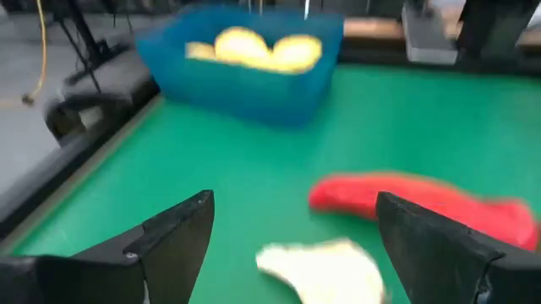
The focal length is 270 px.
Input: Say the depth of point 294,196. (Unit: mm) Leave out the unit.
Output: 203
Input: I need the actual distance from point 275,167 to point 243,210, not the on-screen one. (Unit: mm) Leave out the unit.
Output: 47
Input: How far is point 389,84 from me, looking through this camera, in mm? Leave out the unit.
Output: 308
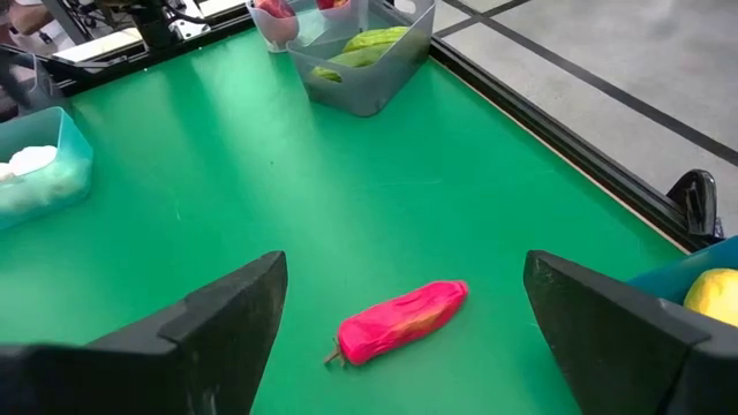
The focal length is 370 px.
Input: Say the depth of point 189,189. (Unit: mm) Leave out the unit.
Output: 470
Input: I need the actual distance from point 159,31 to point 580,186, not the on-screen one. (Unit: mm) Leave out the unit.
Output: 690
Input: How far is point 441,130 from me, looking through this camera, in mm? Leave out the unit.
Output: 484
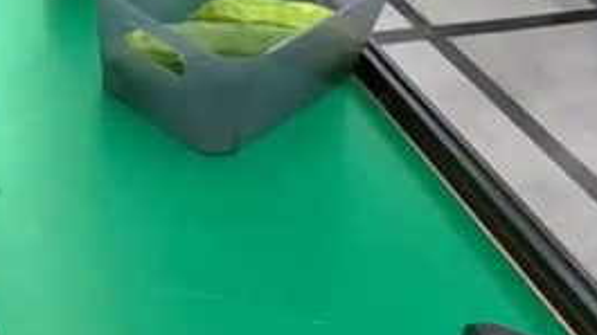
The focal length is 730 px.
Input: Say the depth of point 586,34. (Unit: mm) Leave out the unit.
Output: 2752
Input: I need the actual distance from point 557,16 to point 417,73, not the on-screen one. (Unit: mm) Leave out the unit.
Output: 750
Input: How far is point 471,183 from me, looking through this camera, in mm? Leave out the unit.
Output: 518
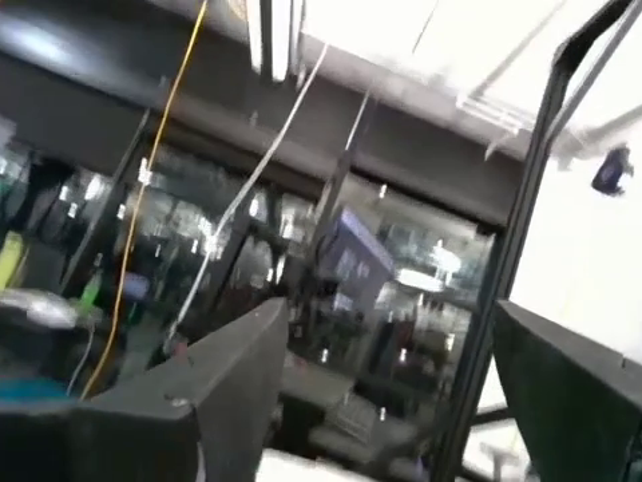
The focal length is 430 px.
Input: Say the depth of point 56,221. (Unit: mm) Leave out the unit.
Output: 3000
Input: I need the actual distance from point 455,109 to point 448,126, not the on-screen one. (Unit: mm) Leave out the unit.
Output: 278
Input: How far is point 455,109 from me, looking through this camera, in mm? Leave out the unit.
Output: 3007
